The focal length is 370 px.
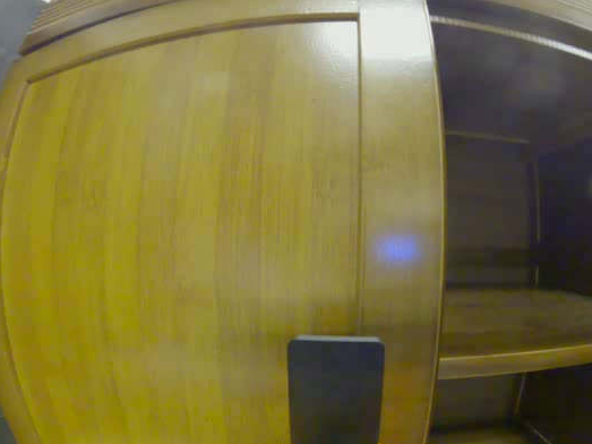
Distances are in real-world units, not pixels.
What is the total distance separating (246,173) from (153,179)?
0.140 ft

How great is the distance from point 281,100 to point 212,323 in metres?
0.114

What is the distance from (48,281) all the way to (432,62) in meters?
0.222

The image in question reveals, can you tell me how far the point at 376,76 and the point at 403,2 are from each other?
2.29 inches

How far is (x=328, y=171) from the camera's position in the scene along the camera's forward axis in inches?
5.82

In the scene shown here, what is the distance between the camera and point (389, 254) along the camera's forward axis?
0.460 feet

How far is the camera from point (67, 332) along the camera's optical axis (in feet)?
0.499

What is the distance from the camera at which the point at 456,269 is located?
452 millimetres

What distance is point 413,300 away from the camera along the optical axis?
0.138 metres

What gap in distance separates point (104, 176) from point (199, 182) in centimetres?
4.9

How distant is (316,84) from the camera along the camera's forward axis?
0.151m

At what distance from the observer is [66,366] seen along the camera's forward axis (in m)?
0.152

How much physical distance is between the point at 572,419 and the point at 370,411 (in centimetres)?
44.7

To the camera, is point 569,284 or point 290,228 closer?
point 290,228

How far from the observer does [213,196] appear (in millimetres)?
151

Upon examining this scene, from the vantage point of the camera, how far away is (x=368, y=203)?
0.470 ft

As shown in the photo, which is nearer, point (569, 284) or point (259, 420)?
point (259, 420)

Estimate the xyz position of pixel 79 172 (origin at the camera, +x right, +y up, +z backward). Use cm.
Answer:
(-10.6, 3.1, -15.5)

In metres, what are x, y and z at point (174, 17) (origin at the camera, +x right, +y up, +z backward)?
(-0.065, 0.124, -0.155)

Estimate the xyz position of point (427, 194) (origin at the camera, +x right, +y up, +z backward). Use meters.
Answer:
(0.053, 0.014, -0.140)
